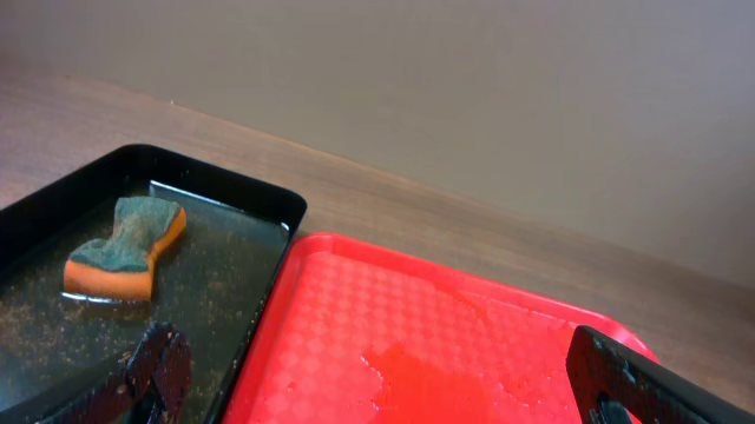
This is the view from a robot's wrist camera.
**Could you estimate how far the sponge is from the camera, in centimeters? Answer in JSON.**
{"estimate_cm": 25.5}

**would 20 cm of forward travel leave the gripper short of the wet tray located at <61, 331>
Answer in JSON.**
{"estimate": false}

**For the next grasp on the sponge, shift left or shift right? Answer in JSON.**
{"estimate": "left"}

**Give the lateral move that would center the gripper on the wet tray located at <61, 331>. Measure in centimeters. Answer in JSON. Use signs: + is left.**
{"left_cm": 19.9}

